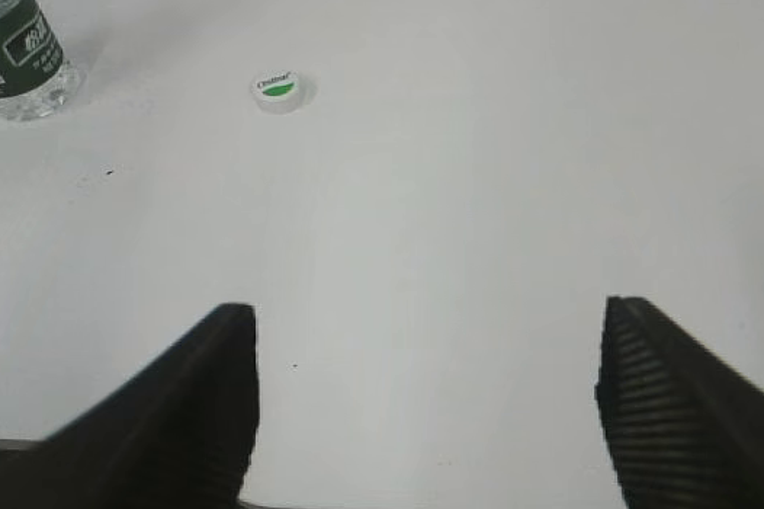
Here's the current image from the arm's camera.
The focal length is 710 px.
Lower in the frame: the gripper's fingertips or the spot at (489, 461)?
the spot at (489, 461)
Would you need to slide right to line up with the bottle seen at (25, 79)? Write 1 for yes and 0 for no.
0
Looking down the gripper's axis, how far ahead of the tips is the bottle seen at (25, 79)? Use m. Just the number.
0.323
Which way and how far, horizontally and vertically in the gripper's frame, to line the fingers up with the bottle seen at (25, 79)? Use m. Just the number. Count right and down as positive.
-0.234, 0.034
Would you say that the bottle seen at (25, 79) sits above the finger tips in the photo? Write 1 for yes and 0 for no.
1
